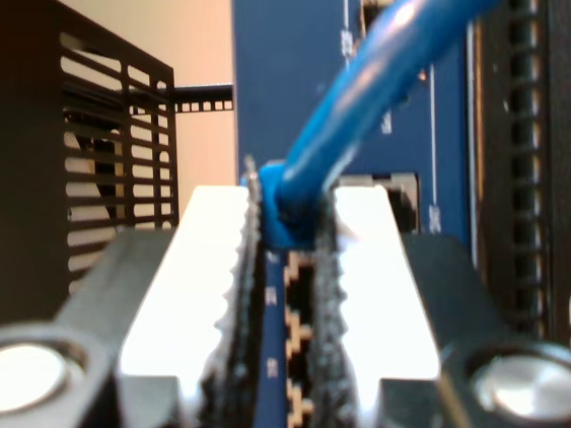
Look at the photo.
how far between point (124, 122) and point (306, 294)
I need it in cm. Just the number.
37.2

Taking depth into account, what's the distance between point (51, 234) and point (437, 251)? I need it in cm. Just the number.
31.2

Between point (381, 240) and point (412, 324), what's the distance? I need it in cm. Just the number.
1.9

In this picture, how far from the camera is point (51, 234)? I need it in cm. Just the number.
36.0

